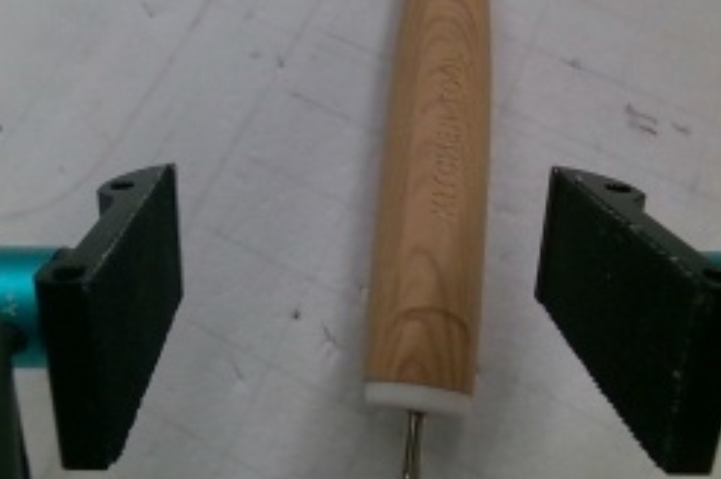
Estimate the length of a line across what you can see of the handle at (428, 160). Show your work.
True size ≈ 2.2 cm
Opposite edges: (384, 158), (486, 164)
Apparent size = sqrt((486 - 384)^2 + (164 - 158)^2) = 102 px
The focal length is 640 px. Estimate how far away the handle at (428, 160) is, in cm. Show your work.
Depth = focal length * true size / apparent size = 640 * 2.2 / 102 = 13.8 cm
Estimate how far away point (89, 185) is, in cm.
14.9
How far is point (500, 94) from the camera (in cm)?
15.7
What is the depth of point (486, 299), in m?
0.14
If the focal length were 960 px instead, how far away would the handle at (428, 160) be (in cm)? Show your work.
Depth = focal length * true size / apparent size = 960 * 2.2 / 102 = 20.7 cm
